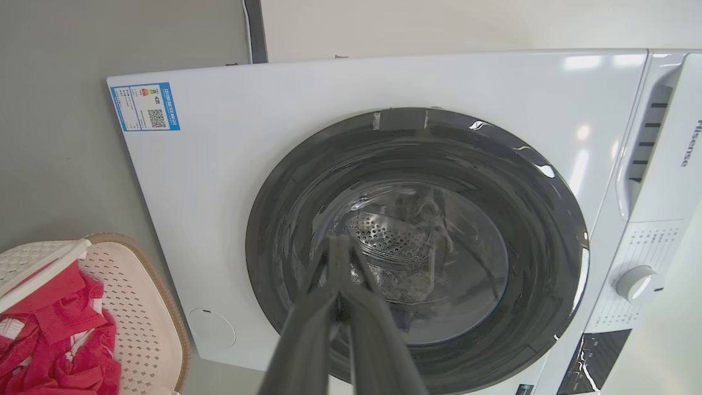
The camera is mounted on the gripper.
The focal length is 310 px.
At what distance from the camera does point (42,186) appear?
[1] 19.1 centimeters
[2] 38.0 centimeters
[2] 38.0 centimeters
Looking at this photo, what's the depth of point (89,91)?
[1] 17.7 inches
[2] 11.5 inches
[1] 17.7 inches
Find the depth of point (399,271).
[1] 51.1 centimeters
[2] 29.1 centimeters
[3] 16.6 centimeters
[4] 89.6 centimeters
[1] 51.1 centimeters
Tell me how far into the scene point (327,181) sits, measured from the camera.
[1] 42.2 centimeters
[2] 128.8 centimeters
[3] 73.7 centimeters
[1] 42.2 centimeters
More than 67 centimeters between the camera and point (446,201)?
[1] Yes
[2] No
[2] No
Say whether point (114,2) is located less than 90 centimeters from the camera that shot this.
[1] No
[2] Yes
[2] Yes
